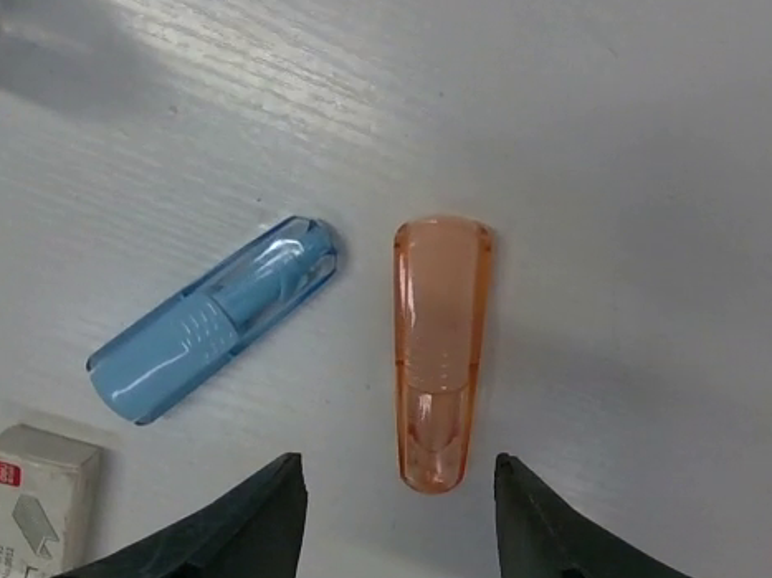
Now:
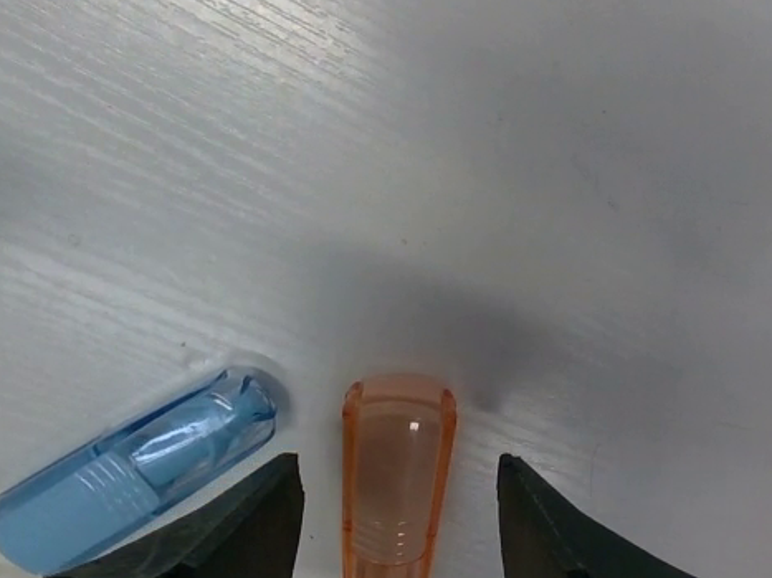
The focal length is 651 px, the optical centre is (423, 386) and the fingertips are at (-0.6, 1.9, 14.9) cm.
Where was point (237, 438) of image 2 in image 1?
[304, 276]
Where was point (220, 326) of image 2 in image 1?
[290, 179]
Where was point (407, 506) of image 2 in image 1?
[450, 337]
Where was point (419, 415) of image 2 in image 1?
[458, 250]
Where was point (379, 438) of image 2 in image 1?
[425, 271]
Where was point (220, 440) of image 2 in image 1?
[291, 278]
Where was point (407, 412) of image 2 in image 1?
[448, 246]
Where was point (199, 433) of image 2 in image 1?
[274, 272]
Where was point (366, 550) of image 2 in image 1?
[416, 381]
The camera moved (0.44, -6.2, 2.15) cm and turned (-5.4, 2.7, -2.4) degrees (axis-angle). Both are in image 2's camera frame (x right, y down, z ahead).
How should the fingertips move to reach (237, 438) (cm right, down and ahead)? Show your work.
Match in image 1: (304, 276)
Lens distortion: small
With the camera's turn undone = (304, 276) rotated by (5.4, -2.7, 2.4) degrees = (275, 205)
Shift in y = 205 - 438 = -233 px
Pixels from centre = 205 - 386 = -181 px
Depth = (focal length * move down - pixels from centre * move ahead) / shift = (651 * (-6.2) - (-181) * 2.15) / (-233) = (-4036.2 - (-389.15)) / (-233) = -3647.05 / (-233) = 15.7 cm
Right of the camera = (x - centre x) * depth / focal length = (237 - 423) * 15.7 / 651 = -4.5 cm
Down from the camera = (y - centre y) * depth / focal length = (438 - 386) * 15.7 / 651 = 1.3 cm
From the fingertips = (right, down, depth) - fingertips = (-4.5, 1.3, 15.7) - (-0.6, 1.9, 14.9) = (-3.9, -0.6, 0.8) cm
If I closed now, would that point be between the fingertips? maybe
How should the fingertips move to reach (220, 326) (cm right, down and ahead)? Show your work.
Match in image 1: (290, 179)
Lens distortion: small
With the camera's turn undone = (290, 179) rotated by (5.4, -2.7, 2.4) degrees = (263, 100)
Shift in y = 100 - 326 = -226 px
Pixels from centre = 100 - 386 = -286 px
Depth = (focal length * move down - pixels from centre * move ahead) / shift = (651 * (-6.2) - (-286) * 2.15) / (-226) = (-4036.2 - (-614.9)) / (-226) = -3421.3 / (-226) = 15.1 cm
Right of the camera = (x - centre x) * depth / focal length = (220 - 423) * 15.1 / 651 = -4.7 cm
Down from the camera = (y - centre y) * depth / focal length = (326 - 386) * 15.1 / 651 = -1.4 cm
From the fingertips = (right, down, depth) - fingertips = (-4.7, -1.4, 15.1) - (-0.6, 1.9, 14.9) = (-4.1, -3.3, 0.2) cm
If I closed now, would that point be between the fingertips? no
